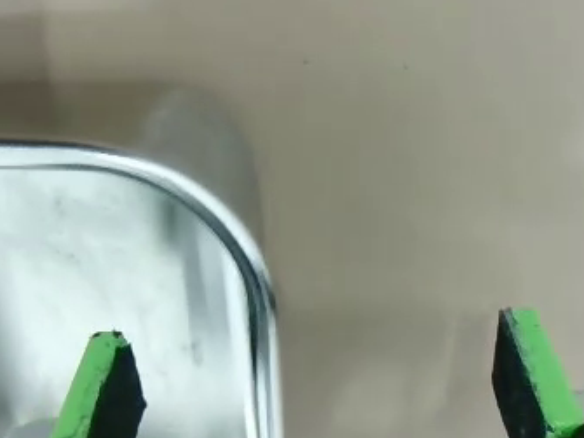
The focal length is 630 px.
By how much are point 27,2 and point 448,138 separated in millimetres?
93

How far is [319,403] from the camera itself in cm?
16.8

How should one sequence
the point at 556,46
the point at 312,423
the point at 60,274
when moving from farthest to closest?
the point at 312,423
the point at 60,274
the point at 556,46

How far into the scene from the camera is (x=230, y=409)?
17.5cm

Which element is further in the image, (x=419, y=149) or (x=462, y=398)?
(x=462, y=398)

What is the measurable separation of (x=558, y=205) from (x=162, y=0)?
98mm

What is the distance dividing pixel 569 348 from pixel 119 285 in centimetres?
11.9

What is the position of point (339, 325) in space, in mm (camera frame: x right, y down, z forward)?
(11, 26, 155)

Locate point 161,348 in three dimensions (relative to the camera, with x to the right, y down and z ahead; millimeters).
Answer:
(-34, 34, 161)

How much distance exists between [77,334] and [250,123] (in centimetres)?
7.6

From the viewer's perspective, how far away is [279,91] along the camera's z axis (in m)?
0.127

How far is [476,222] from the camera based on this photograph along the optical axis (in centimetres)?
14.0

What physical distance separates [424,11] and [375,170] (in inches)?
1.39

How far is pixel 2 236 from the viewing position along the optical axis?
0.147m

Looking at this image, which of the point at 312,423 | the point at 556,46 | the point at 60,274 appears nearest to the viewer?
the point at 556,46

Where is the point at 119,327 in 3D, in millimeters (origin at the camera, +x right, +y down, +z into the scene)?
(-44, 28, 158)

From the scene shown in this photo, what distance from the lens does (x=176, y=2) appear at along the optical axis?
118mm

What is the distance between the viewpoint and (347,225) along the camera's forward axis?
14.1 cm

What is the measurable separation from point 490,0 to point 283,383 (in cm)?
10.7

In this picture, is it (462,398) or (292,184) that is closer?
(292,184)

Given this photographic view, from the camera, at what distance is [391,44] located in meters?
0.122

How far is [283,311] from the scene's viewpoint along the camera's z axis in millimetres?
153

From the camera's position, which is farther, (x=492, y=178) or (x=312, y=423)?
(x=312, y=423)
